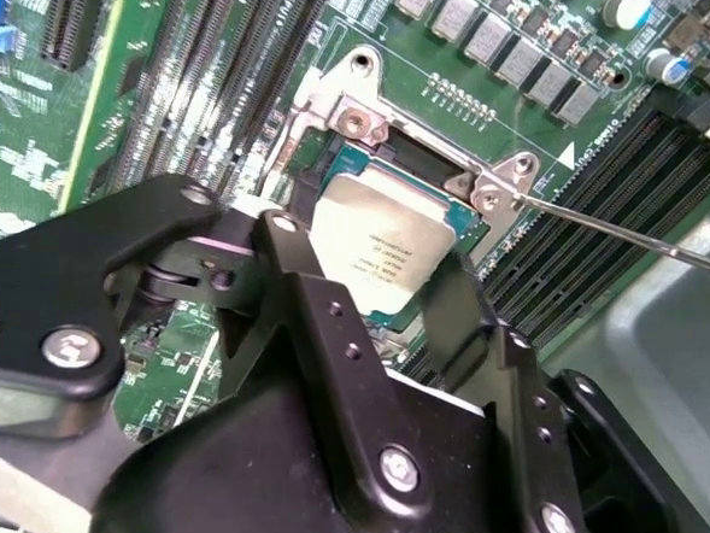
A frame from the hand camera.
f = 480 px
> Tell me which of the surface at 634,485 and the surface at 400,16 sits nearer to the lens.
The surface at 634,485.
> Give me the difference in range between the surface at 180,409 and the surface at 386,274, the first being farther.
~0.047 m.
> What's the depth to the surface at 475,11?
~0.115 m.
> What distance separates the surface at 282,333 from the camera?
~0.086 m.
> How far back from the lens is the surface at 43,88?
~0.127 m.
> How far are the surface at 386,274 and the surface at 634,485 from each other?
~0.085 m.
